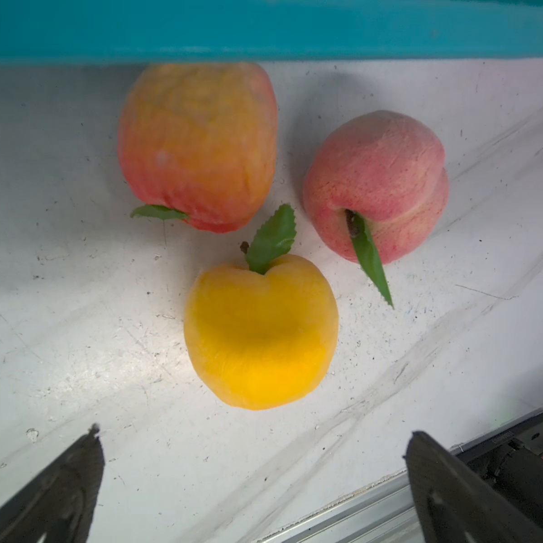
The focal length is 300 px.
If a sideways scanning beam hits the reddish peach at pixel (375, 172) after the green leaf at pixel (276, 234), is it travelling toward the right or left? right
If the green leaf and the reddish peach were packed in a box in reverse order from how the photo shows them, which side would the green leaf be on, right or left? right
